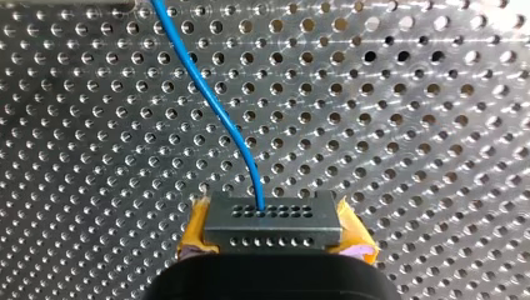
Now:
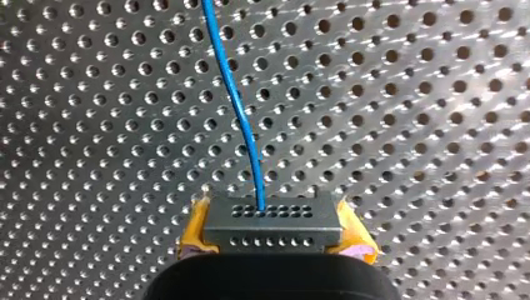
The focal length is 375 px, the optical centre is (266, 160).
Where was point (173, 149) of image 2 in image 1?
[96, 256]
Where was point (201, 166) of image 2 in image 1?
[119, 270]
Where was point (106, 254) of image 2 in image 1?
out of view
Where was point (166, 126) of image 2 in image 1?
[91, 240]
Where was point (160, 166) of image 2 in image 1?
[87, 267]
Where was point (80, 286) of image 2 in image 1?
out of view
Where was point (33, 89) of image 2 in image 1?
out of view
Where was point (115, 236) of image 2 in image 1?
out of view
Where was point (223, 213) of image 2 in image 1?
on the gripper
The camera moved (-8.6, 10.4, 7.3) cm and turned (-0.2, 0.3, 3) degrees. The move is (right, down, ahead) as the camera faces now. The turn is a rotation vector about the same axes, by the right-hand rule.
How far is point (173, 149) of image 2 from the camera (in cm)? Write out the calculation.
In image 1: (96, 256)
Lens distortion: small
Corrected for the turn = (96, 256) rotated by (0.2, -0.3, -3) degrees = (99, 264)
Shift in y = 264 - 149 = 115 px
Pixels from centre = 264 - 160 = 104 px
Depth = (focal length × move down - pixels from centre × move ahead) / shift = (375 × 10.4 - 104 × 7.3) / 115 = (3900 - 759.2) / 115 = 3140.8 / 115 = 27.3 cm
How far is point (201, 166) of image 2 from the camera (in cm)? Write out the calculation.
In image 1: (119, 270)
Lens distortion: small
Corrected for the turn = (119, 270) rotated by (0.2, -0.3, -3) degrees = (123, 276)
Shift in y = 276 - 166 = 110 px
Pixels from centre = 276 - 160 = 116 px
Depth = (focal length × move down - pixels from centre × move ahead) / shift = (375 × 10.4 - 116 × 7.3) / 110 = (3900 - 846.8) / 110 = 3053.2 / 110 = 27.8 cm
